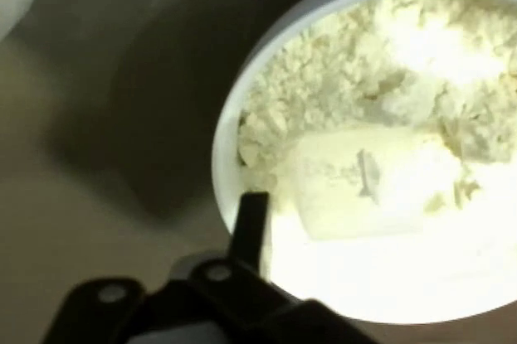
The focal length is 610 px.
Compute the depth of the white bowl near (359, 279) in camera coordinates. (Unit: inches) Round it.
Estimated at 11 inches.
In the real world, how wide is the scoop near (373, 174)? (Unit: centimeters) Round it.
About 7 centimeters, judging by the image.
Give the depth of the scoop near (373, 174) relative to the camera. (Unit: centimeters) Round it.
Around 24 centimeters.
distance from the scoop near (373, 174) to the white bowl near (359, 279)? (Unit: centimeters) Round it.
6 centimeters
